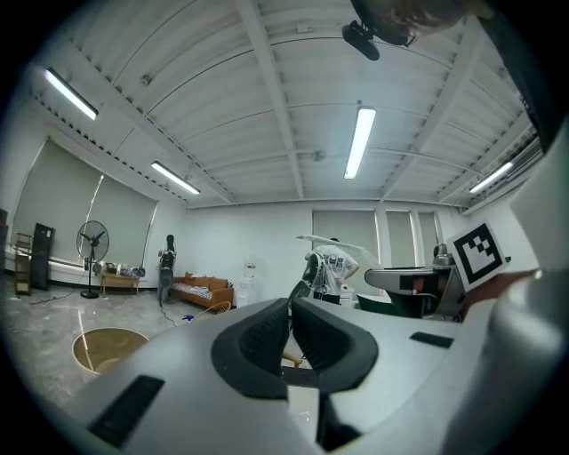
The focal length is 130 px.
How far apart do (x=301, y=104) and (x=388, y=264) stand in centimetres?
319.9

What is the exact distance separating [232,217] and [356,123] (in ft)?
10.838

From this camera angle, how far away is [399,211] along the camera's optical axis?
8.850 feet

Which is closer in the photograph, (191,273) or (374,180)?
(374,180)

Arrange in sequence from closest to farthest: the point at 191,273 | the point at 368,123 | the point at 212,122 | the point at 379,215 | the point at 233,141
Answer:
the point at 368,123, the point at 212,122, the point at 233,141, the point at 379,215, the point at 191,273

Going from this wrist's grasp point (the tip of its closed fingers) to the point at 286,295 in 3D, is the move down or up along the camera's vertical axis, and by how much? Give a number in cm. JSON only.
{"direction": "down", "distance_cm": 135.6}

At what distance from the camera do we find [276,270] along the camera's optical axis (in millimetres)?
2852

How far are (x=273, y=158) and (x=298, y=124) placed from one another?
29.61 inches

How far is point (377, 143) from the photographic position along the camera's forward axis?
1513 mm

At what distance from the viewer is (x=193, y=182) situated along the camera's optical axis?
2765 mm

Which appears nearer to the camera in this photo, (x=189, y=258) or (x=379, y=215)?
(x=379, y=215)

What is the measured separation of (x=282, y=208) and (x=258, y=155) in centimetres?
147.0

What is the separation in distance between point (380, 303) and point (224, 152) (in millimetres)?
3539

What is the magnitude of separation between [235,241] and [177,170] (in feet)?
6.970

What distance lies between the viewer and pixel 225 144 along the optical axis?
175.9cm

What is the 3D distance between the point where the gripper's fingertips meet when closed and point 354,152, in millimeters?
1840

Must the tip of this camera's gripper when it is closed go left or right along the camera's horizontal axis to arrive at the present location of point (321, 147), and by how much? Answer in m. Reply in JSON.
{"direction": "right", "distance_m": 0.515}

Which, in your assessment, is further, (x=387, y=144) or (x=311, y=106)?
(x=387, y=144)

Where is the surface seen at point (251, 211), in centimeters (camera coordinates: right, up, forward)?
(-90.0, 44.0, 338.0)

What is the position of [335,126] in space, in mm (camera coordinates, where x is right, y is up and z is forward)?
(629, 1302, 1401)

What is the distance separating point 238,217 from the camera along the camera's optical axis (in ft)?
11.180

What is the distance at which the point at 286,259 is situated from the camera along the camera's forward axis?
2.883m

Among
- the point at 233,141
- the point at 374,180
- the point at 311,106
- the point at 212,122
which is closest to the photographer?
the point at 311,106

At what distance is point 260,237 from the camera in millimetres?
3142

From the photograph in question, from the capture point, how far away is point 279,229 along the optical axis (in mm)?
3109

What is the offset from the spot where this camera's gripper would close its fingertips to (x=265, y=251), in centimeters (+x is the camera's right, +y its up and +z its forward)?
(-48.0, -47.6, 290.8)

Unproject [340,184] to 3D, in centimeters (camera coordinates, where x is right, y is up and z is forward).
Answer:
(115.8, 94.2, 263.3)
